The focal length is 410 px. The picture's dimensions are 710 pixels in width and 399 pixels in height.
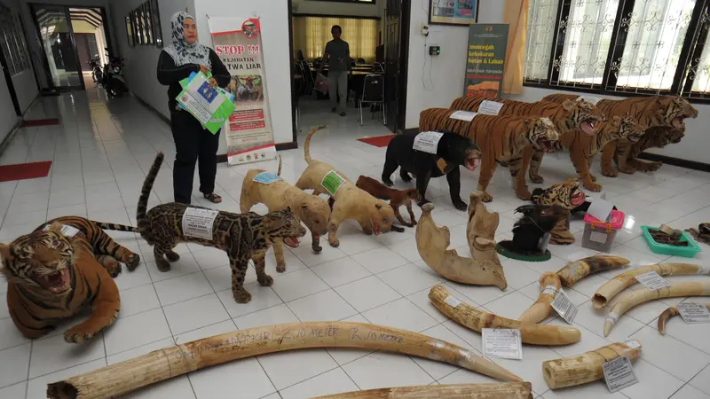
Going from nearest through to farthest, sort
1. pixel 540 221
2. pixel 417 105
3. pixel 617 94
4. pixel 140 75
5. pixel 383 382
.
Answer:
pixel 383 382 < pixel 540 221 < pixel 617 94 < pixel 417 105 < pixel 140 75

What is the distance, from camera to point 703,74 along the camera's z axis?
4840 mm

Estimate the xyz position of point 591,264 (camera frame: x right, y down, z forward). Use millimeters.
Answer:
(1514, 418, 2643)

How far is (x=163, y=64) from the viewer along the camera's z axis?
329 cm

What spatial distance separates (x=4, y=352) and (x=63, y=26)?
15.0 meters

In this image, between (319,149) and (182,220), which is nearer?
(182,220)

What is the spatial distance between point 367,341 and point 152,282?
4.87 feet

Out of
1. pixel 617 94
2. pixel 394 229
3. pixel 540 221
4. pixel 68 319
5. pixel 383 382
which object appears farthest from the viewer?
pixel 617 94

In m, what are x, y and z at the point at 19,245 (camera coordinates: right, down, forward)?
(-1.40, 0.19, 1.72)

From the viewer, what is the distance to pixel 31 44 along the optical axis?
11.6 meters

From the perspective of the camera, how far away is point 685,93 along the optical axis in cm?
501

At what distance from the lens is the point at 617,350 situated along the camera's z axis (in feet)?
6.13

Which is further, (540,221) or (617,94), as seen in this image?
(617,94)

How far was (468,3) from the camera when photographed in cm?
668

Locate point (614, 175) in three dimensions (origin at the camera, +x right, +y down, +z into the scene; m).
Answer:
(3.01, -0.28, 4.79)

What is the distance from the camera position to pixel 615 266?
2.76 metres

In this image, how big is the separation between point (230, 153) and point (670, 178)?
204 inches

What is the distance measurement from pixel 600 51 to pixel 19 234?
270 inches

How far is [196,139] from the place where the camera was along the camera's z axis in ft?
11.8

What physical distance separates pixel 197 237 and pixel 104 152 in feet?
13.9

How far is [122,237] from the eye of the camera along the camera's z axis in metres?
3.17

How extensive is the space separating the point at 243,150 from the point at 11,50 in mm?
7282

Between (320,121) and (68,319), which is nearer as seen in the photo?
(68,319)
